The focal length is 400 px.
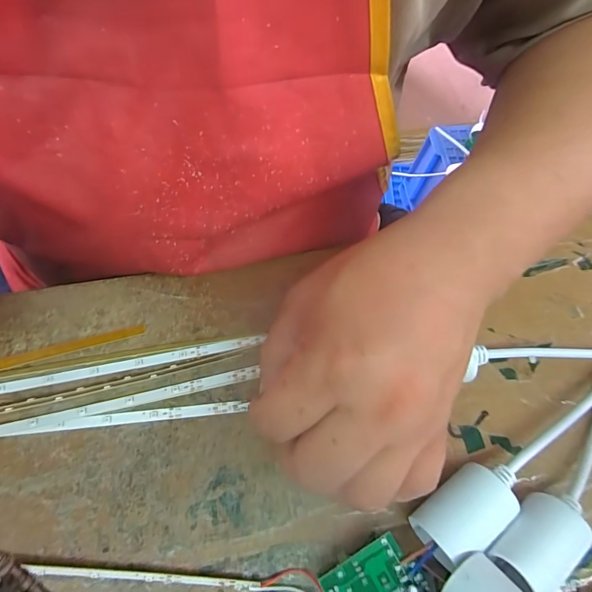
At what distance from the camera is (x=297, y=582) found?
0.634 feet

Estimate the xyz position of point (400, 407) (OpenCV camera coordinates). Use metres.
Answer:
(0.039, 0.042, 0.156)

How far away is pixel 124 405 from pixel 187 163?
0.13m

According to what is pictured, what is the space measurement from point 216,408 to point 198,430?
0.049 ft

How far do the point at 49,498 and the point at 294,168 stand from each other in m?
0.21

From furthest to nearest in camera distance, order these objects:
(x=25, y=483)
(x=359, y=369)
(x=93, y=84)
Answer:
(x=25, y=483)
(x=93, y=84)
(x=359, y=369)

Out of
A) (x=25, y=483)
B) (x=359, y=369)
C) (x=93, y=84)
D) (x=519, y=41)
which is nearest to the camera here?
(x=359, y=369)

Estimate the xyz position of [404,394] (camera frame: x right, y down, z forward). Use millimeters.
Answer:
(40, 37, 155)

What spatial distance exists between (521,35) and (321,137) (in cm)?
14.6

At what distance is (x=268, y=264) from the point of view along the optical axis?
260mm

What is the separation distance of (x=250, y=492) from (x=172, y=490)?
0.131 ft

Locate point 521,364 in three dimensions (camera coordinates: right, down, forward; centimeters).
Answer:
(13.2, 4.0, 25.1)

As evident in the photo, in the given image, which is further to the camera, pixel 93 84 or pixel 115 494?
pixel 115 494

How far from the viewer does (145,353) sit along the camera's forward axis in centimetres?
22.8

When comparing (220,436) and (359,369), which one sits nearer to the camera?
(359,369)

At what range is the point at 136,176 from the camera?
182 millimetres

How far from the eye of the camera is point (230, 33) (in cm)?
15.1

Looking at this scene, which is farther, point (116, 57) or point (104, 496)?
point (104, 496)

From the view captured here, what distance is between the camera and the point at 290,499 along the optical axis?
0.678 feet

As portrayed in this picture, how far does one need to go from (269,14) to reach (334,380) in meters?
0.15

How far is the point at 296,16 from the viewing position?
6.27 inches

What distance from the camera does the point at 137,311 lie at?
0.24m

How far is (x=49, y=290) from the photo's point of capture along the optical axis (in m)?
0.24
